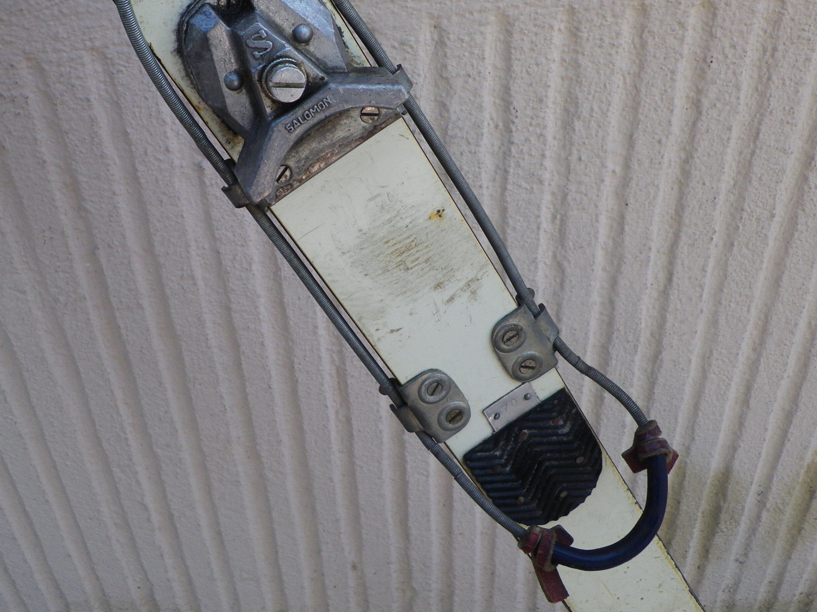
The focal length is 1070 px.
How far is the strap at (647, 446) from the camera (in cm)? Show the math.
Endpoints: (638, 426), (669, 472)
Actual span ≈ 3.3 cm
Span in pixels = √((669 − 638)² + (472 − 426)²) = 55 px
Depth = focal length × actual span / span in pixels = 1070 × 3.3 / 55 = 64.2 cm
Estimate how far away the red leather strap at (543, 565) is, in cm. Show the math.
Endpoints: (530, 526), (568, 596)
Actual span ≈ 4.9 cm
Span in pixels = √((568 − 530)² + (596 − 526)²) = 80 px
Depth = focal length × actual span / span in pixels = 1070 × 4.9 / 80 = 65.5 cm
